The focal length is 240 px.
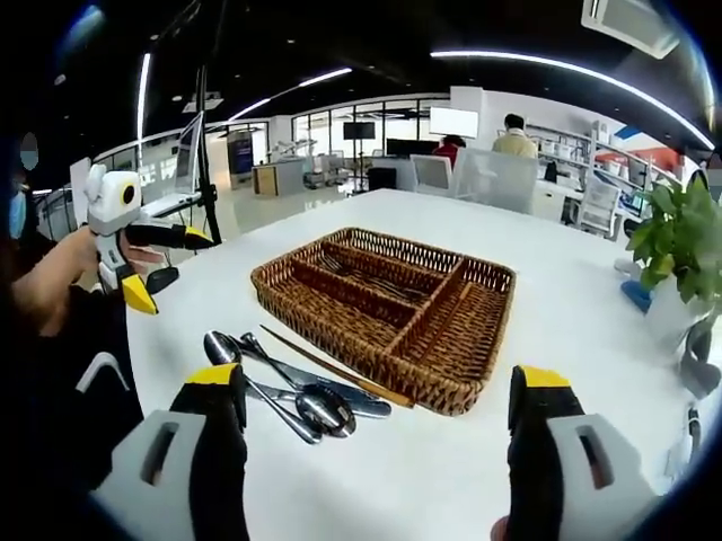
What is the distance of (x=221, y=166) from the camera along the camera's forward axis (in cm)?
473.9

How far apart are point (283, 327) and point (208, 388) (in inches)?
9.74

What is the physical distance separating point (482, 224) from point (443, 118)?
7.942 ft

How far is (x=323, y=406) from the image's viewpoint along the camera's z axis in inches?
7.95

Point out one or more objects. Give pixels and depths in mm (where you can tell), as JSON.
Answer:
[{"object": "brown wicker tray", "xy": [389, 313], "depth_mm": 300}, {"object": "thin brown stick", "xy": [339, 367], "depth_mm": 251}, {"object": "tripod pole", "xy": [207, 169], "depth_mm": 639}, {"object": "potted green plant", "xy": [677, 254]}]

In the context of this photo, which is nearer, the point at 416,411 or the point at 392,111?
the point at 416,411

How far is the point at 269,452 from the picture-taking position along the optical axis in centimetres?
15.0

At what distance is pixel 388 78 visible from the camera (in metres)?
3.71

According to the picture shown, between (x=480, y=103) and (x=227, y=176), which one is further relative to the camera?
(x=227, y=176)

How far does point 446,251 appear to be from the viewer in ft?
1.31

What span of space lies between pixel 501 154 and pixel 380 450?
3.959ft

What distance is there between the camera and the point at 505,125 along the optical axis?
5.683ft

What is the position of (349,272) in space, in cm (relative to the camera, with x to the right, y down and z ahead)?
(-4.3, 1.7, 42.5)

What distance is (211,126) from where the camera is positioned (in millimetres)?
4249

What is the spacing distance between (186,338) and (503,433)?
42.3 centimetres

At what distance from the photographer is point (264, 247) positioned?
55.1 cm

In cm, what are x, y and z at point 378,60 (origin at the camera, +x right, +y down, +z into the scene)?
(9.0, -353.3, 304.7)

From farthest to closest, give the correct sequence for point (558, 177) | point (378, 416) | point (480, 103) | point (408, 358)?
point (480, 103) → point (558, 177) → point (408, 358) → point (378, 416)
